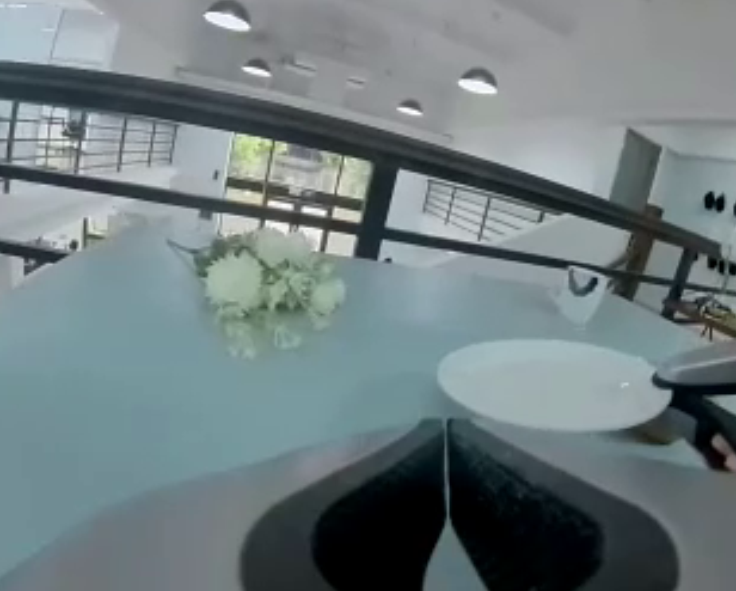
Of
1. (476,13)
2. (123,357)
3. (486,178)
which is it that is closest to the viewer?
(123,357)

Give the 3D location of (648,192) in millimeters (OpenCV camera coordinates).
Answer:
(3566, -1267, 3614)

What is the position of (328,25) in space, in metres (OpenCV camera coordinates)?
(-0.706, -3.813, 4.370)

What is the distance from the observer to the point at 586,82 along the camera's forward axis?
10.694 ft

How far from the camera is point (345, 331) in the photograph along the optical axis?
395mm

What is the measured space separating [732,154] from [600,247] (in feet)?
8.364

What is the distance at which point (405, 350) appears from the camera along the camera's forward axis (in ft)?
1.234

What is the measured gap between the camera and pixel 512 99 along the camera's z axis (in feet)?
14.608

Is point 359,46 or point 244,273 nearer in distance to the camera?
point 244,273

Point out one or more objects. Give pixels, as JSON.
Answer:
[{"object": "plate", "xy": [555, 384]}]

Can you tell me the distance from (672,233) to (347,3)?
4.818 metres

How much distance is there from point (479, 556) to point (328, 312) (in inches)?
13.86

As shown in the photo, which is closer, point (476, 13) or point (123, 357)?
point (123, 357)

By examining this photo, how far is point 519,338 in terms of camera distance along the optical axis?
1.509 ft

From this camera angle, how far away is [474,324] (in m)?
0.483

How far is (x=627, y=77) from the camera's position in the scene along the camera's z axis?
273.5 cm

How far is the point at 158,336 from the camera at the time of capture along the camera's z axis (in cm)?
30.3

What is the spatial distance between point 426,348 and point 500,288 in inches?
14.84
